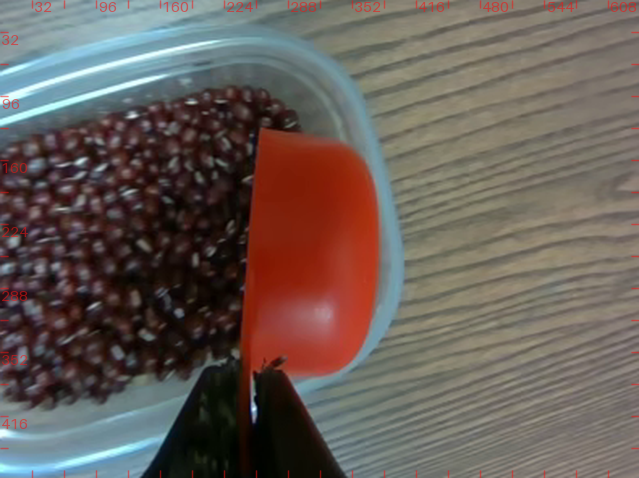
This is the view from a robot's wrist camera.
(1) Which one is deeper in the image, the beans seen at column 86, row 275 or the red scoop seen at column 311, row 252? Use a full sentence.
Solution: Depth comparison of the red scoop seen at column 311, row 252 and the beans seen at column 86, row 275: the farther is the beans.
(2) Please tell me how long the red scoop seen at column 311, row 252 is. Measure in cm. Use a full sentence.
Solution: Measured end to end, the red scoop seen at column 311, row 252 is approximately 5.8 cm.
